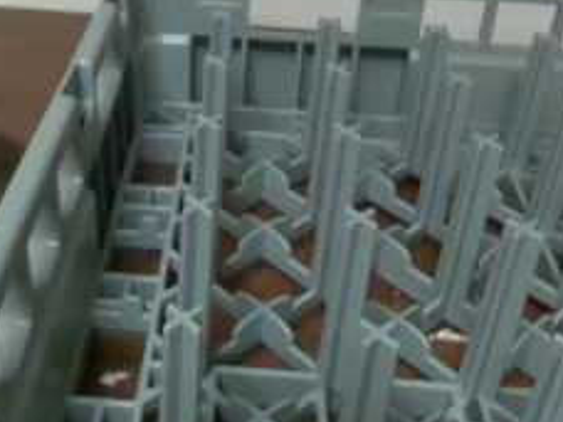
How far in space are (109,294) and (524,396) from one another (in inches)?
6.49

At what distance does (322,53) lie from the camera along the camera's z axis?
0.402m

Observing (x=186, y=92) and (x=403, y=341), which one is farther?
(x=186, y=92)

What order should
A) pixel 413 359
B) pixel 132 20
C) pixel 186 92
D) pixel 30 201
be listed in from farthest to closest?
pixel 186 92 > pixel 132 20 > pixel 413 359 > pixel 30 201

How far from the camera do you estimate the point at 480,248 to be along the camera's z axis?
1.192 ft

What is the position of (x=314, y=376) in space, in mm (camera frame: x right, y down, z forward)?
(11, 60, 305)

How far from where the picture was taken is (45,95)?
0.494 m

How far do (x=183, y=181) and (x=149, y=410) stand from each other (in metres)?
0.144

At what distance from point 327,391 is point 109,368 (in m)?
0.086

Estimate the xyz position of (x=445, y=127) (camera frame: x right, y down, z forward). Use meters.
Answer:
(0.078, -0.041, 0.389)

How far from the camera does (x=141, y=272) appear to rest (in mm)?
356

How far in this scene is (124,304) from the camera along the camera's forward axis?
32.7cm

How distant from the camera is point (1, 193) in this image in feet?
1.313

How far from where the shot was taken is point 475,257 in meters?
0.339

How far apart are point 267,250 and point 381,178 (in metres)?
0.087

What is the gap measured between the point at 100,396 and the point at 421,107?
22.5 cm

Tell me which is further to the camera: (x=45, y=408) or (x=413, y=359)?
(x=413, y=359)

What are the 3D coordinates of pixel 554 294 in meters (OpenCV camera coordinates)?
(0.115, 0.035, 0.357)

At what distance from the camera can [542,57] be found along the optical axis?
0.423 metres

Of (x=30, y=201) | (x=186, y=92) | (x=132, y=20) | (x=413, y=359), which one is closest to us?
(x=30, y=201)

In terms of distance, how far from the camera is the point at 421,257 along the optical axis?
379mm

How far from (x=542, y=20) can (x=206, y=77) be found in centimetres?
31.7
